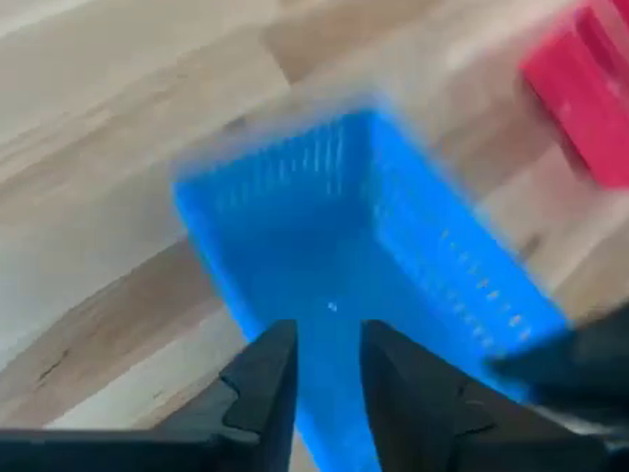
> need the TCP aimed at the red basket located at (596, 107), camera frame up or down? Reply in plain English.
That's a move up.
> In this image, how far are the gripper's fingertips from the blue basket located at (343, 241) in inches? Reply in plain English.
About 7.2 inches straight-line.
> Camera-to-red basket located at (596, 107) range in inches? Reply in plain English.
12.7 inches, roughly.
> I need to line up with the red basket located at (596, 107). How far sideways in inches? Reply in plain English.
Approximately 8.0 inches right.
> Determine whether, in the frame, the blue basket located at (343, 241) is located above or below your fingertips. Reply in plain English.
In the frame, the blue basket located at (343, 241) is above the fingertips.
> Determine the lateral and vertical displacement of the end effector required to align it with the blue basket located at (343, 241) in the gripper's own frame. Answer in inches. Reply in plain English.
It's 0.8 inches right and 1.3 inches down in the gripper's frame.
